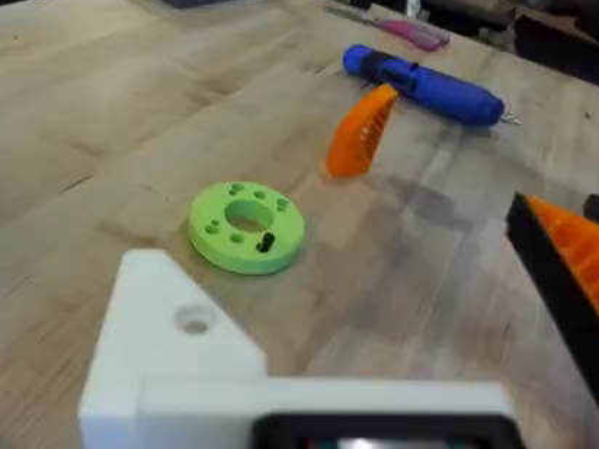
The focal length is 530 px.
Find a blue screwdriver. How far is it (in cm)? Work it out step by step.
Pixel: (444, 93)
Edges: (343, 59), (521, 123)
Apparent size = sqrt((521 - 343)**2 + (123 - 59)**2) = 189 px
Real size ~ 24.1 cm
Distance from the camera = focal length * real size / apparent size = 530 * 24.1 / 189 = 67.6 cm
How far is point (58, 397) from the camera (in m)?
0.28
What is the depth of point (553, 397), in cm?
34.5
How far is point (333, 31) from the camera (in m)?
0.81
